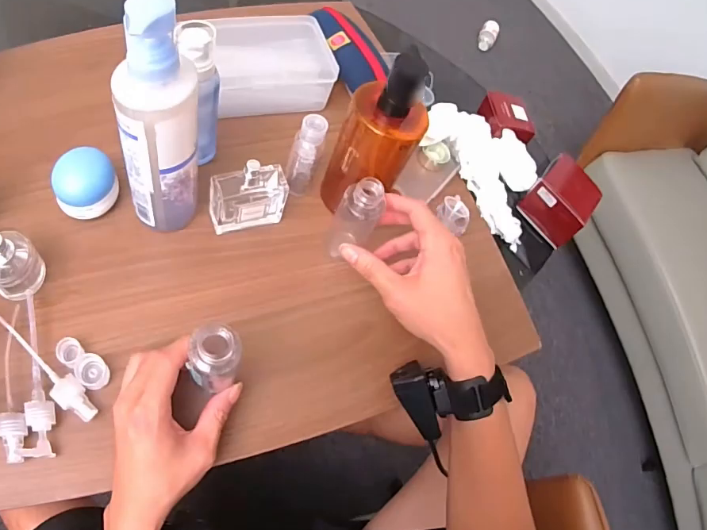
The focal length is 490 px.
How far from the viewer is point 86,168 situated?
1.309ft

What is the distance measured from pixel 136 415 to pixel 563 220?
0.521 m

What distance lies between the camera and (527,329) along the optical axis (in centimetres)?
51.4

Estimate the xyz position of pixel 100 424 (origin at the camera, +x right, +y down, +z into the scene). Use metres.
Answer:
(-0.208, 0.135, 0.354)

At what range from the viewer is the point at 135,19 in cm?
23.9

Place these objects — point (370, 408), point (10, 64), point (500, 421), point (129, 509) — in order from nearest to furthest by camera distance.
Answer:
point (129, 509), point (500, 421), point (370, 408), point (10, 64)

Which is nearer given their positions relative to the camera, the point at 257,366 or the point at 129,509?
the point at 129,509

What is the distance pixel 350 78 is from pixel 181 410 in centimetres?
41.2

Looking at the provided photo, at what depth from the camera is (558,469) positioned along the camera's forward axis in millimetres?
1174

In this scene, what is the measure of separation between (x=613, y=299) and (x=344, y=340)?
1052 millimetres

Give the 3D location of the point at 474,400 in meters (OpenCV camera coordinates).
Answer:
(0.102, 0.109, 0.385)

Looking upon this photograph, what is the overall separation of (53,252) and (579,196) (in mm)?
599

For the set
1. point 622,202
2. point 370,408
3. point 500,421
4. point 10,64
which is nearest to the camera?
point 500,421

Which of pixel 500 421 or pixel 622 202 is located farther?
pixel 622 202

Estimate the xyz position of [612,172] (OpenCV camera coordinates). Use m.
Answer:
(0.662, -0.230, 1.102)

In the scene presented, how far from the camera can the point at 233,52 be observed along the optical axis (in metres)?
0.474

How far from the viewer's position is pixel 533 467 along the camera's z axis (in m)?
1.191

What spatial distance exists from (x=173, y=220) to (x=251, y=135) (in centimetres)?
14.5

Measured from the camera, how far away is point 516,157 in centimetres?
63.8

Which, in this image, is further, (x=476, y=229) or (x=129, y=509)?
(x=476, y=229)

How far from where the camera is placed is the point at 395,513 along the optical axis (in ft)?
1.909

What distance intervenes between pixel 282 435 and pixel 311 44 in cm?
42.7

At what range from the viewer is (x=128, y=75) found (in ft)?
0.946
